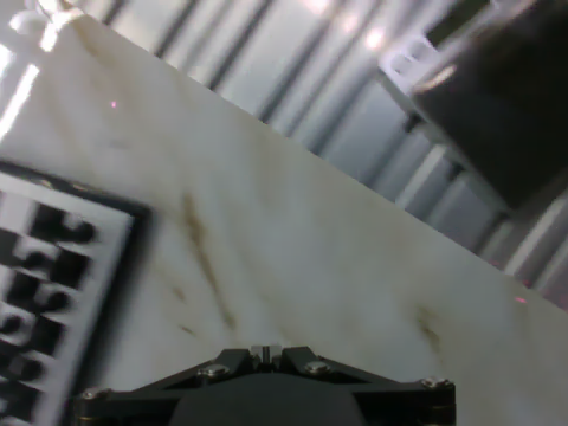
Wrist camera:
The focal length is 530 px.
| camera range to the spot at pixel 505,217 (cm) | 33.4 |
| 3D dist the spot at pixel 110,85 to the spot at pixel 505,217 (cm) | 26.1 |
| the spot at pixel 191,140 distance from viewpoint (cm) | 33.8 |
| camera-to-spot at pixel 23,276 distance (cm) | 32.9 |
